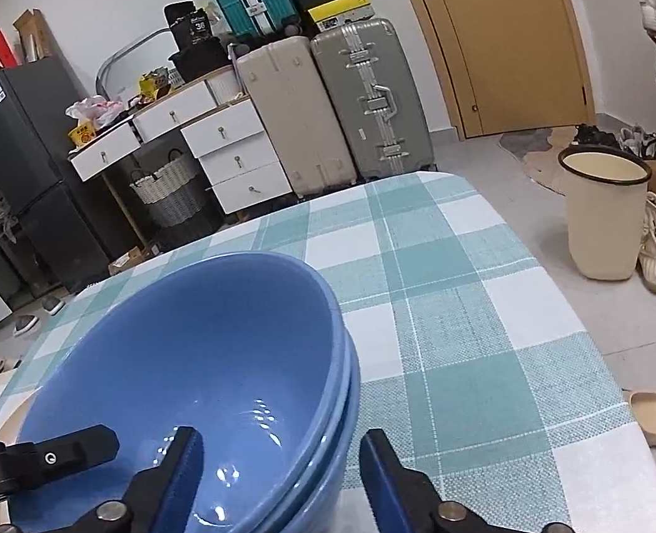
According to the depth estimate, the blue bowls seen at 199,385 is 8.3 in from the camera.
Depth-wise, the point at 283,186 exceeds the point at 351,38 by 18.6 in.
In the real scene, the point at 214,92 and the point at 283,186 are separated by 25.2 in, point to point.
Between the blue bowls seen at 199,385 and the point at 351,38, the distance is 71.1 in.
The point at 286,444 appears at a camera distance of 7.0 in.
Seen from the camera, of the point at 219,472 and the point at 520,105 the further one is the point at 520,105.
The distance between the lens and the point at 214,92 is 70.5 in.
